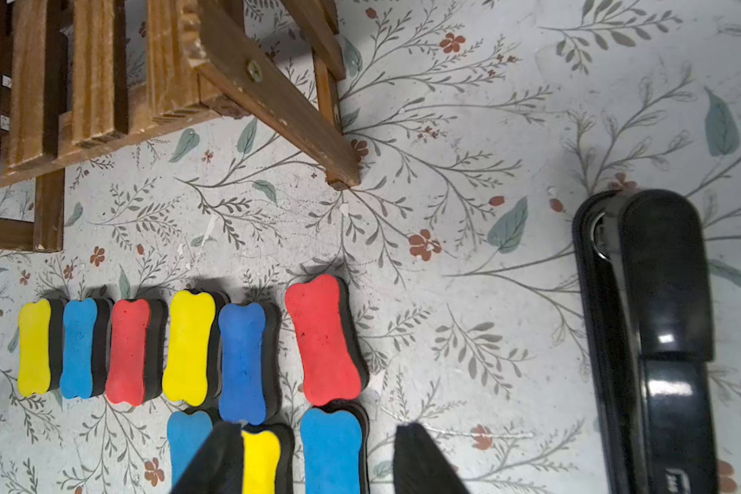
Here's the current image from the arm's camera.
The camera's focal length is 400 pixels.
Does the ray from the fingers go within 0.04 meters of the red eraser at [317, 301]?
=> No
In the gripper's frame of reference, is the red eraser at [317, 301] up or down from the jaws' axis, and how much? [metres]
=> Down 0.074 meters
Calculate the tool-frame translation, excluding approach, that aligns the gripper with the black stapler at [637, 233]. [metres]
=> Right 0.130 meters, up 0.006 meters
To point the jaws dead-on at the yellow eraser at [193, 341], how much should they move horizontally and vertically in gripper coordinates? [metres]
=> Left 0.092 meters, down 0.117 meters
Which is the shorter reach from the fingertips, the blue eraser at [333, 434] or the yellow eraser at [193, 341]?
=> The blue eraser
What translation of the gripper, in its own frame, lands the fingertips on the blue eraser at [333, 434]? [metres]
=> Right 0.006 meters, down 0.131 meters, forward 0.099 meters
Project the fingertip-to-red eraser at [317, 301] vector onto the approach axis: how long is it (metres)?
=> 0.144 meters
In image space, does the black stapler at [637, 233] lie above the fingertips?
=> Yes
